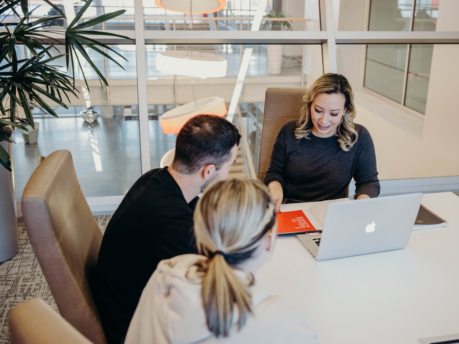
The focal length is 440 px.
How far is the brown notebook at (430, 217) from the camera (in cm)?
172.3
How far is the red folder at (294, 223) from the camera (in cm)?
167.2
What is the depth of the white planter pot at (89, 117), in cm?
325.4
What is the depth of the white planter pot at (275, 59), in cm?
334.0
